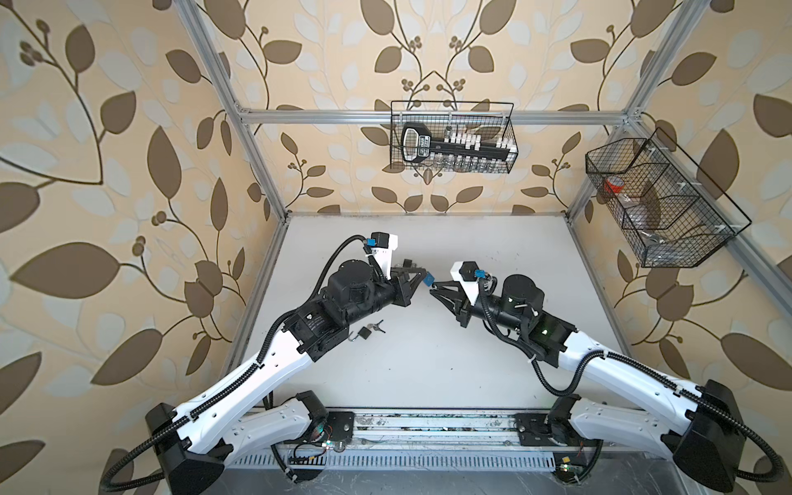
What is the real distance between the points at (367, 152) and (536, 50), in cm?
57.5
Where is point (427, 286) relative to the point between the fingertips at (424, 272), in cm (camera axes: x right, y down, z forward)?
0.8, 3.1, 0.7
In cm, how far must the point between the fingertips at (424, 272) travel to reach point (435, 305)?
8.4
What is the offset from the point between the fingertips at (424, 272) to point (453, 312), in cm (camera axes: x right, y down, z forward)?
6.2, 8.7, 0.1
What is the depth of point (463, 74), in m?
0.855
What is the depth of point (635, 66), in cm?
83.8
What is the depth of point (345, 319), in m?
0.509
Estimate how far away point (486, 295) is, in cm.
62.8
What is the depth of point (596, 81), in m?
0.871
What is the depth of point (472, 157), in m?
0.885
